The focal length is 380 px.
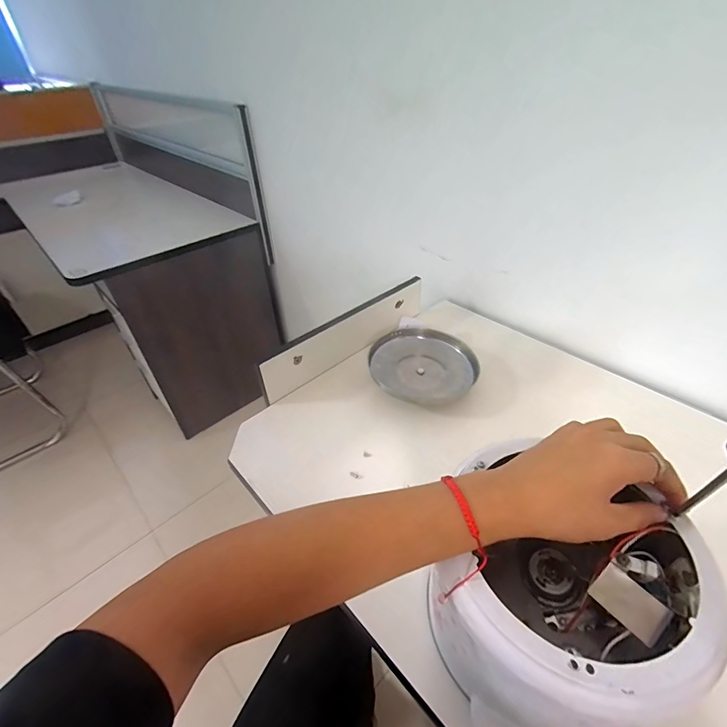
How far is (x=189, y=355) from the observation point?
1517mm

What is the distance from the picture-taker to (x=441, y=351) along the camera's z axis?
2.264ft

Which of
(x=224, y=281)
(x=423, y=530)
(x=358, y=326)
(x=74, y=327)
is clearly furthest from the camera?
(x=74, y=327)

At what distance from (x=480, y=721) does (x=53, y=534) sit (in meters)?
1.894

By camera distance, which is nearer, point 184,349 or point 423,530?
point 423,530

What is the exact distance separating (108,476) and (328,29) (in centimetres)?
187.7

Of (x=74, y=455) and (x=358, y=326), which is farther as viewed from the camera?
(x=74, y=455)

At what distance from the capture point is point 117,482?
1638 mm

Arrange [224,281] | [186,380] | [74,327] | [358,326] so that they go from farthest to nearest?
[74,327]
[186,380]
[224,281]
[358,326]

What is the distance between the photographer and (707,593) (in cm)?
26.1

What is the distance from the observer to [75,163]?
7.191ft

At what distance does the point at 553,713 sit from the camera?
0.904 feet

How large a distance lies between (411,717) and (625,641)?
83.4cm

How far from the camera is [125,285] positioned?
114.5cm

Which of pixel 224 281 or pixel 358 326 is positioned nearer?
pixel 358 326

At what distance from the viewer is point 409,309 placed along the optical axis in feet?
2.664

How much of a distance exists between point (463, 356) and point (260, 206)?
95.7 centimetres

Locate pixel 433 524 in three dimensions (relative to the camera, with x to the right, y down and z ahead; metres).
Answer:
(0.050, 0.115, 0.272)

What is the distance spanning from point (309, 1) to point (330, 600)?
162.6cm

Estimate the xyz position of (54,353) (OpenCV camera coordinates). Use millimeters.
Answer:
(-1597, -51, 1971)

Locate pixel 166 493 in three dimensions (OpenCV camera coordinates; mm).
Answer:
(-913, 603, 1764)

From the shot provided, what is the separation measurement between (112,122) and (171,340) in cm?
143.3

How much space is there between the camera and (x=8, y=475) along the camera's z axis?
1.415 meters
